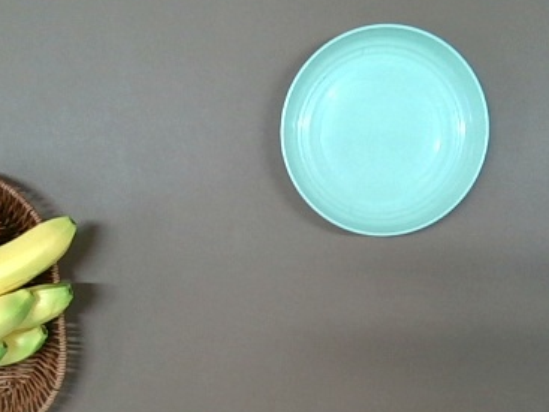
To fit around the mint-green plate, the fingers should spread 19.7 centimeters.
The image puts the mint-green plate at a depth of 57.0 centimeters.
